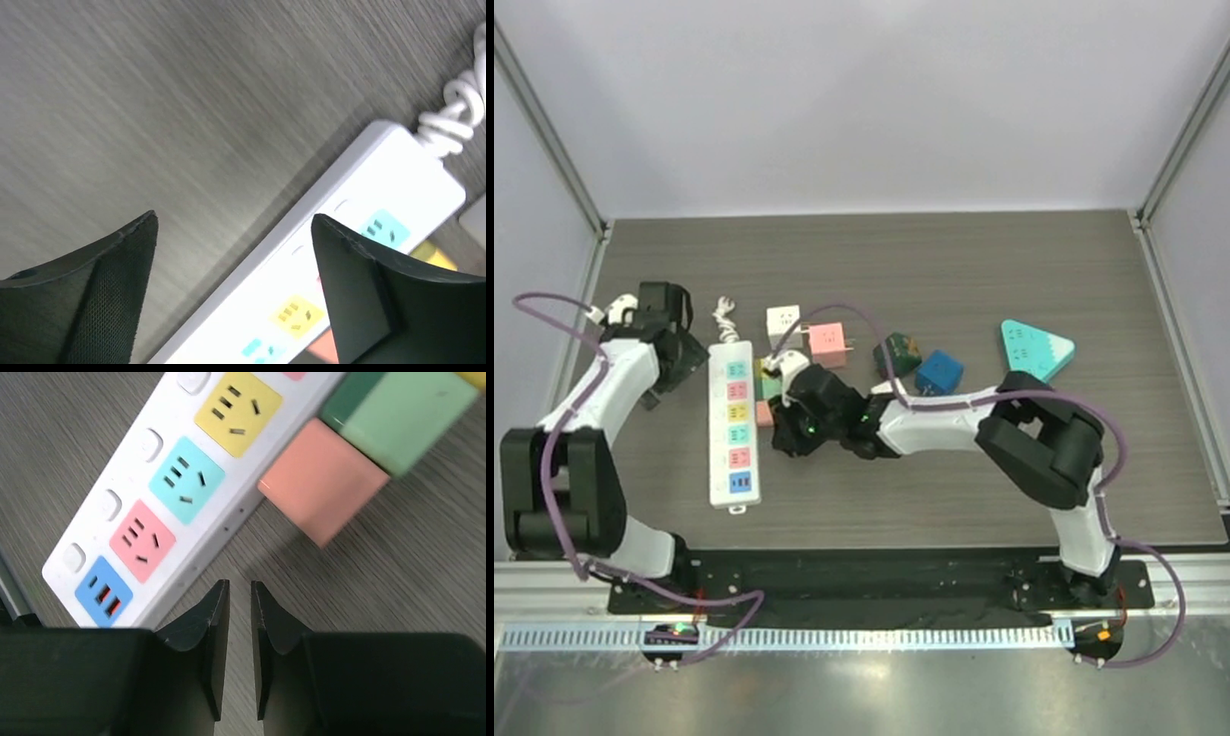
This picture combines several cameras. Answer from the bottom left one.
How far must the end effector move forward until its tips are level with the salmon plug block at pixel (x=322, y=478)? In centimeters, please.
2.5 cm
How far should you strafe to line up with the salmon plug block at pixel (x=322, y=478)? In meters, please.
right 0.037 m
